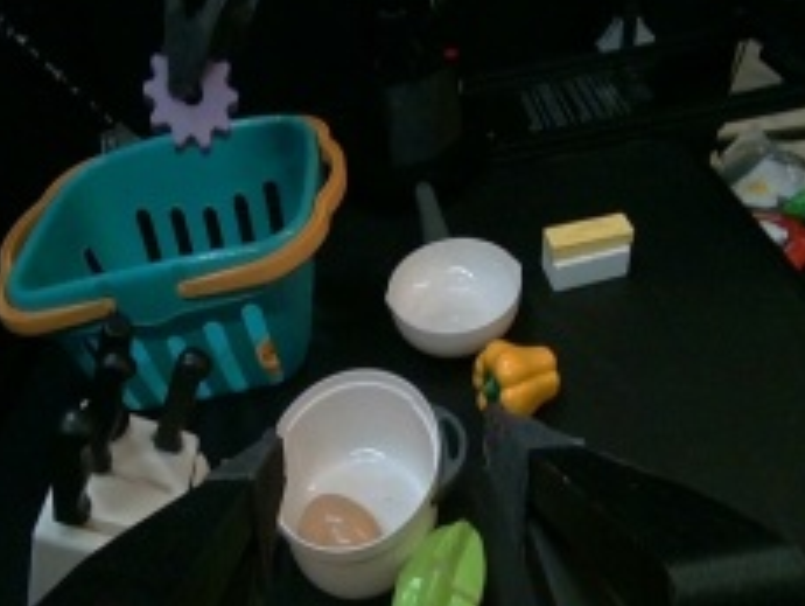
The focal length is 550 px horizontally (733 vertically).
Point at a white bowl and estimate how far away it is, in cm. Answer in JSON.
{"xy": [456, 295], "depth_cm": 51.4}
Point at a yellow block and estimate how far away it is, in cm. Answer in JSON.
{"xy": [582, 246], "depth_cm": 49.6}
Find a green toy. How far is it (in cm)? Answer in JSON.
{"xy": [435, 590], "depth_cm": 31.4}
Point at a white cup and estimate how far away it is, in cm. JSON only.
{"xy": [358, 471], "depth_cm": 41.4}
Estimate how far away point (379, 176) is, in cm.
62.7
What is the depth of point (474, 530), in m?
0.347
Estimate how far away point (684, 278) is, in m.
0.492
